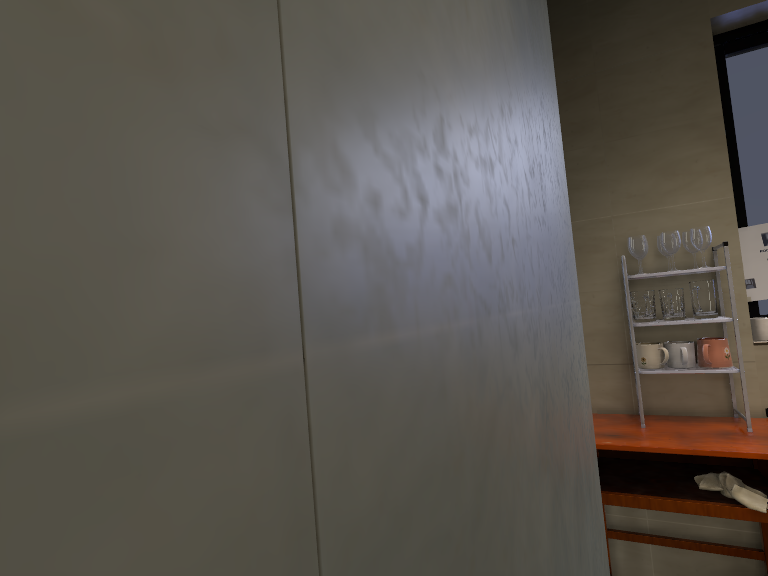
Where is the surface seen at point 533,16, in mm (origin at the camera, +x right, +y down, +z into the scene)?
(285, -517, 838)

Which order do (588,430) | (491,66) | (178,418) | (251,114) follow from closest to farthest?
(178,418)
(251,114)
(491,66)
(588,430)

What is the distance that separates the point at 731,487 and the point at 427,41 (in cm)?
163.9

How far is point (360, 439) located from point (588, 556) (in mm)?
779

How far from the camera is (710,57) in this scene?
163.9cm

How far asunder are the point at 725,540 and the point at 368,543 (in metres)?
2.082

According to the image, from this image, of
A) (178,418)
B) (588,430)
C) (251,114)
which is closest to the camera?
(178,418)

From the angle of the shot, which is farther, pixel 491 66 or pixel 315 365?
pixel 491 66

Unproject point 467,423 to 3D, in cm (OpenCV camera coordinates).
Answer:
(4.9, 8.0, 26.1)

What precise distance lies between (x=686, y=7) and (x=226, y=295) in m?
2.239

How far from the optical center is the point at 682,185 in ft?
5.494

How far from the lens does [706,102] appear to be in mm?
1643

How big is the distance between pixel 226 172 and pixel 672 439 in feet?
5.548

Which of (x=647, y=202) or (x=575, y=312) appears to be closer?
(x=575, y=312)

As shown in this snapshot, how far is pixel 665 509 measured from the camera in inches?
53.30

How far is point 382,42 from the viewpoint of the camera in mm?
208

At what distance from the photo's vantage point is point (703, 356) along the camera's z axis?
4.891ft

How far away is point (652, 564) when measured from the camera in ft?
5.595

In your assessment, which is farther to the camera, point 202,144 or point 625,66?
point 625,66

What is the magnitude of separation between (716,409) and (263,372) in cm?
200.1

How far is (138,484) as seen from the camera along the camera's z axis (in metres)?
0.085

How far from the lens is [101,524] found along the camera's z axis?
0.079 metres

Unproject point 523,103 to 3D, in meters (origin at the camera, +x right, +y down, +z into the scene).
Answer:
(0.191, -0.252, 0.601)
